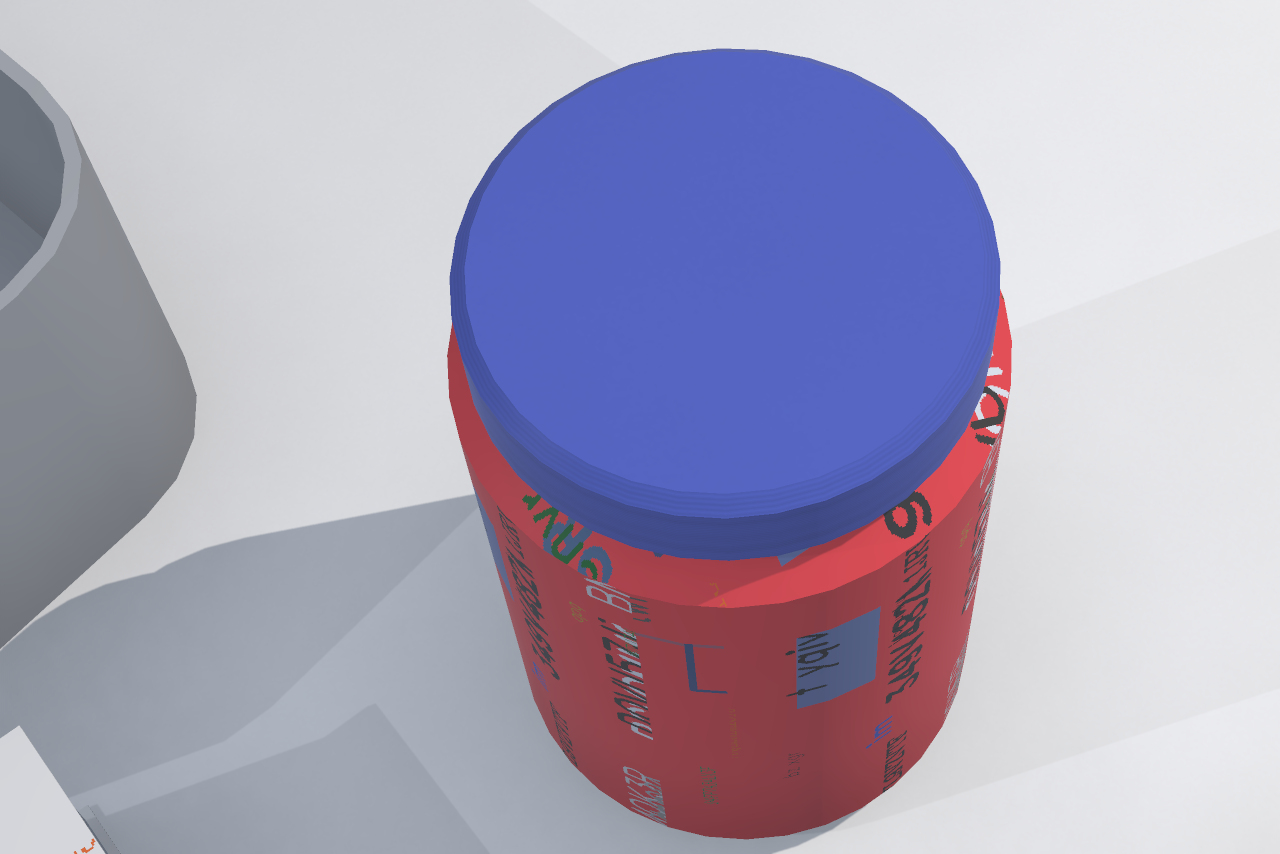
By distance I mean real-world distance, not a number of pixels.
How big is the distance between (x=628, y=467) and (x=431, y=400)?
13.9 cm

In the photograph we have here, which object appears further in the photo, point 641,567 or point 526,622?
point 526,622

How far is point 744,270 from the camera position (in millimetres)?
258

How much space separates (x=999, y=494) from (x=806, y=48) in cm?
9.5

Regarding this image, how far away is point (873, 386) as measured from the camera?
0.250m

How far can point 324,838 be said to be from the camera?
0.347 m

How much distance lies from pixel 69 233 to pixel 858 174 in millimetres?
119

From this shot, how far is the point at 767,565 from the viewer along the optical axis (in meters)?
0.259

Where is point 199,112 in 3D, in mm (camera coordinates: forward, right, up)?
(413, -80, 57)

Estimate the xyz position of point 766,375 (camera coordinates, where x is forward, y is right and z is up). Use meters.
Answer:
(0.251, 0.014, 0.006)

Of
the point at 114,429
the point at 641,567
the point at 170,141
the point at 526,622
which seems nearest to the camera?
the point at 641,567

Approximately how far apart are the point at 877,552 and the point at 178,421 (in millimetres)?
153

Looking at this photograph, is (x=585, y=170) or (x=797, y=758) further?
(x=797, y=758)

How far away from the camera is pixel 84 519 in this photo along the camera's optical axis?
1.183ft

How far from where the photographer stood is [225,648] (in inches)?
14.27

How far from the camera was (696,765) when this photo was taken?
30.9 cm

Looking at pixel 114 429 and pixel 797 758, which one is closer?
pixel 797 758

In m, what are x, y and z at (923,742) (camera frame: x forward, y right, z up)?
(0.335, 0.042, -0.047)

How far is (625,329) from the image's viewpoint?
0.838ft

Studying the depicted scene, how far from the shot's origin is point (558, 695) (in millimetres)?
316

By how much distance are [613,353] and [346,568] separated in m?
0.126

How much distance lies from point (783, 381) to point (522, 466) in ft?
0.103

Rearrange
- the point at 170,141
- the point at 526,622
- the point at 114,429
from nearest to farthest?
1. the point at 526,622
2. the point at 114,429
3. the point at 170,141
